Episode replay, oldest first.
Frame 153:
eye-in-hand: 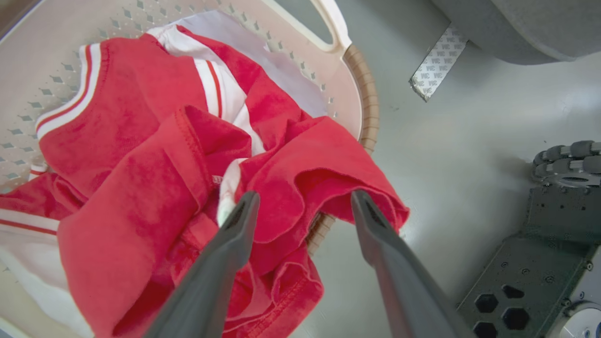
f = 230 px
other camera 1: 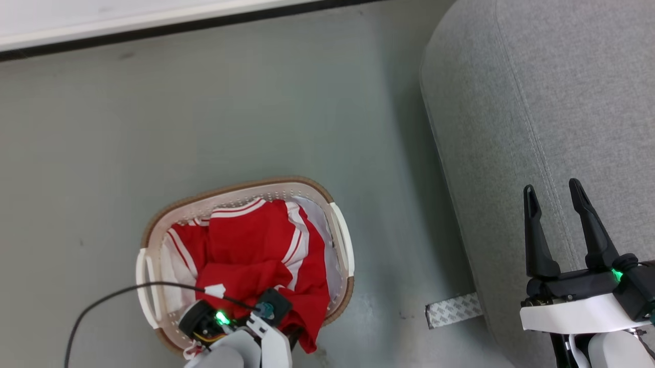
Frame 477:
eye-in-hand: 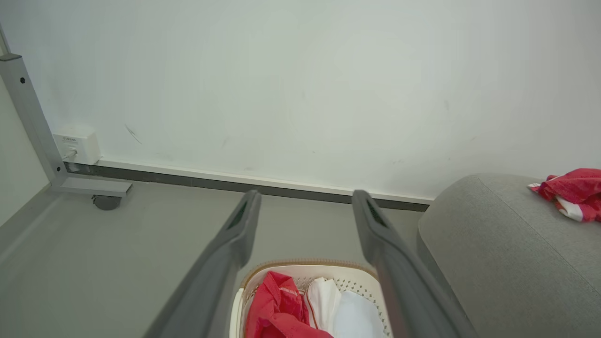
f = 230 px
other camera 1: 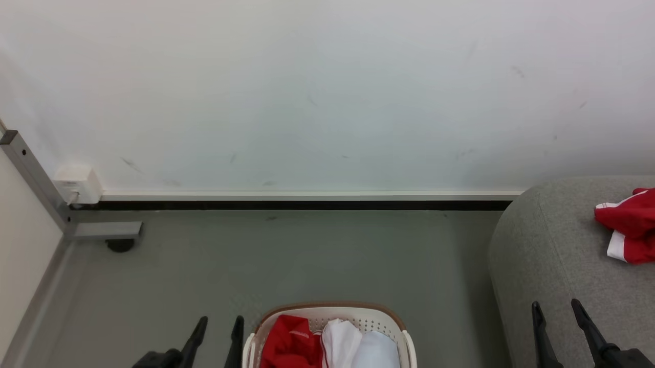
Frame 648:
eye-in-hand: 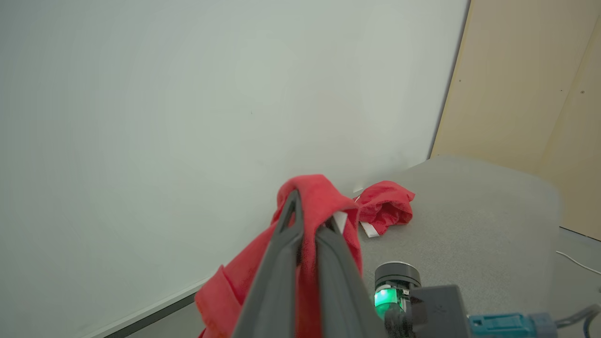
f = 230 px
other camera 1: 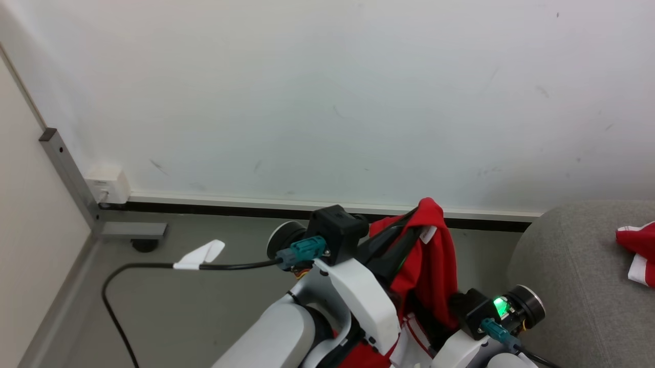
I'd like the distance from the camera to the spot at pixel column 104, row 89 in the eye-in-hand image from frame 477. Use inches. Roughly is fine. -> 23
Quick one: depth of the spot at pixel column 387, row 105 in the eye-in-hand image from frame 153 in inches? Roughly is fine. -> 13
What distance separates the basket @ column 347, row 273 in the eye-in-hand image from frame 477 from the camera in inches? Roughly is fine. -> 19
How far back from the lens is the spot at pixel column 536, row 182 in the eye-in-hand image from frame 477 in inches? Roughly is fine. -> 20
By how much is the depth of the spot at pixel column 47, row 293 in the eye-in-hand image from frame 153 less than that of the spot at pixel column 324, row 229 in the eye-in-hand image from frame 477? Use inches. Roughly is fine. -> 24
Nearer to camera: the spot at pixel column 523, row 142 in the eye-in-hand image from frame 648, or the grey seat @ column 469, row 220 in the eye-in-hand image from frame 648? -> grey seat @ column 469, row 220 in the eye-in-hand image from frame 648
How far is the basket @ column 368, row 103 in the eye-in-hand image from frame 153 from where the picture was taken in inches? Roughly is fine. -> 6
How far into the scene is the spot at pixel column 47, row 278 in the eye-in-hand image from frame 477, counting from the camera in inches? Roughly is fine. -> 18
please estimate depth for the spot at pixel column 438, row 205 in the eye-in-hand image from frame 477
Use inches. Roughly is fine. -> 24
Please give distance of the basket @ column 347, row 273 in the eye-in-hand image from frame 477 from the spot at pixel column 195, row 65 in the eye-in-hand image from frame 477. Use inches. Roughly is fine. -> 25
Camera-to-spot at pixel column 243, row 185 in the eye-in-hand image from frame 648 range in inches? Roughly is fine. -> 30
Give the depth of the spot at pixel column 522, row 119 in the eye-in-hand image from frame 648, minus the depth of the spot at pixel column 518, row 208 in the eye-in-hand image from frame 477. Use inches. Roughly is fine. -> 27
